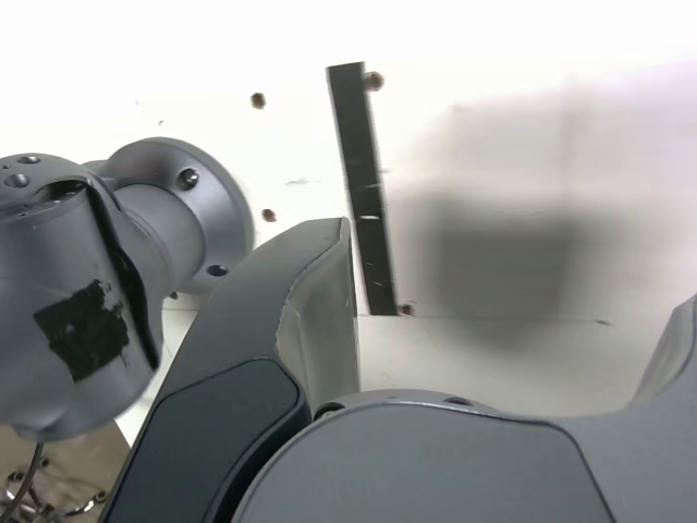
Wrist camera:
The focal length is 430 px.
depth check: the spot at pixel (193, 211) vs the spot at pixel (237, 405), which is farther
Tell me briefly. That would be the spot at pixel (193, 211).
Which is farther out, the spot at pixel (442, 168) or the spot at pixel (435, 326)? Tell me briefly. The spot at pixel (435, 326), I'd say.
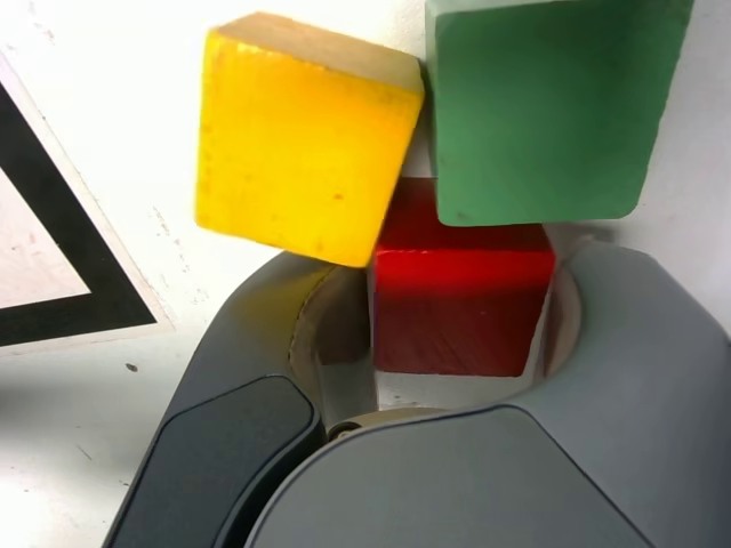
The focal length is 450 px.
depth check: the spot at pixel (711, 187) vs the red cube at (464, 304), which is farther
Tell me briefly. That would be the spot at pixel (711, 187).
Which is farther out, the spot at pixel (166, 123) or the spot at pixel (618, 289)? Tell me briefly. The spot at pixel (166, 123), I'd say.
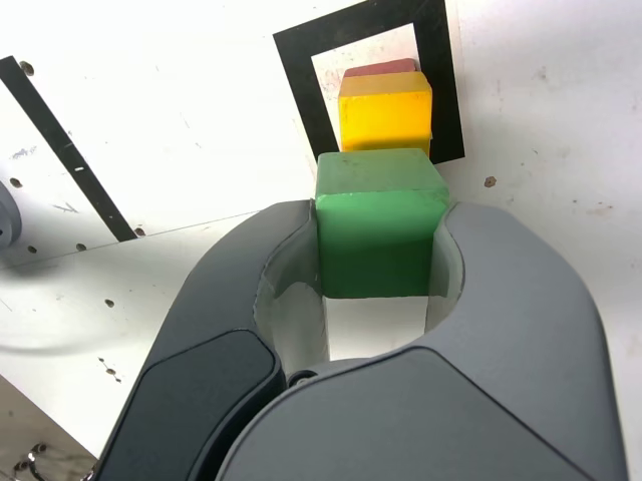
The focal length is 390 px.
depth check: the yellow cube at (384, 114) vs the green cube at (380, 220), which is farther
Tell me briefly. That would be the yellow cube.
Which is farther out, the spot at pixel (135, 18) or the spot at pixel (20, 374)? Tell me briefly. The spot at pixel (20, 374), I'd say.
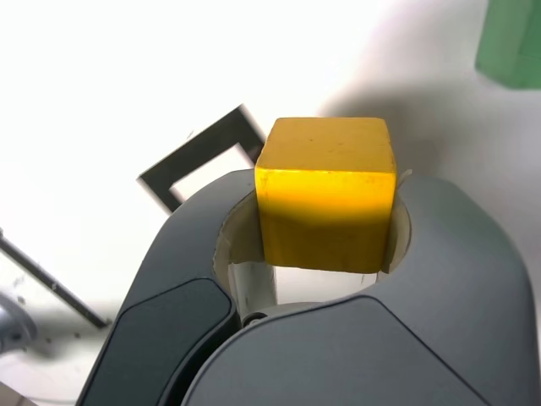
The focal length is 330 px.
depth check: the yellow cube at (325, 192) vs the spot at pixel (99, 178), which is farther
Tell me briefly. That would be the spot at pixel (99, 178).
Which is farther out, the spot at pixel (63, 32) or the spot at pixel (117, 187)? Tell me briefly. The spot at pixel (117, 187), I'd say.
